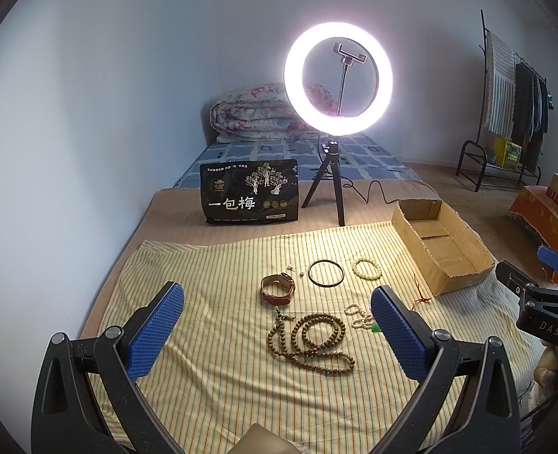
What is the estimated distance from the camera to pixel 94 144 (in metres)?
0.357

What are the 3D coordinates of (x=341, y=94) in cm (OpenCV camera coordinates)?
(13.6, -28.5, 41.5)

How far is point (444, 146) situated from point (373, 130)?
83.3cm

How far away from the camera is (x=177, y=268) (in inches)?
16.98

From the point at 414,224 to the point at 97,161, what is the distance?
79.5 centimetres

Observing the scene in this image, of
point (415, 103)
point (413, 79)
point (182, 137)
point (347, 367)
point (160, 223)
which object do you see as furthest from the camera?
point (415, 103)

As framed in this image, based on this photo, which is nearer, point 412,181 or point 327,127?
point 327,127

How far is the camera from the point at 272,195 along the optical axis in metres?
0.533

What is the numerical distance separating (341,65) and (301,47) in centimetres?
142.4

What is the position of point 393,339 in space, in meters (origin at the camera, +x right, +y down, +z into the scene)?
(0.050, 0.049, 0.081)

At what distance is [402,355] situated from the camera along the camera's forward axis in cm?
7.1

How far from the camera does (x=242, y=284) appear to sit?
1.327ft

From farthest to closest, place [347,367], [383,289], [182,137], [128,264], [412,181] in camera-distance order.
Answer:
[182,137]
[412,181]
[128,264]
[347,367]
[383,289]

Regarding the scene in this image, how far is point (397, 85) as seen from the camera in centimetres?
139.8

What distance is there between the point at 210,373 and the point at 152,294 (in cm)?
19.6

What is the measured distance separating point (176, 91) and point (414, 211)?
3.163ft

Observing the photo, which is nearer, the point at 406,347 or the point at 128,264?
the point at 406,347

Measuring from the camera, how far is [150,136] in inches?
24.09

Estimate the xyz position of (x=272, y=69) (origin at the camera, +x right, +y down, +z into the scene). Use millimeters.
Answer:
(-40, -1111, 1323)

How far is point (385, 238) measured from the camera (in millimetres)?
494

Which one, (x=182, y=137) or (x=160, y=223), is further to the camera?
(x=182, y=137)

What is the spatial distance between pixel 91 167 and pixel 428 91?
7.406 ft

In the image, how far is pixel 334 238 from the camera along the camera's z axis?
0.502m
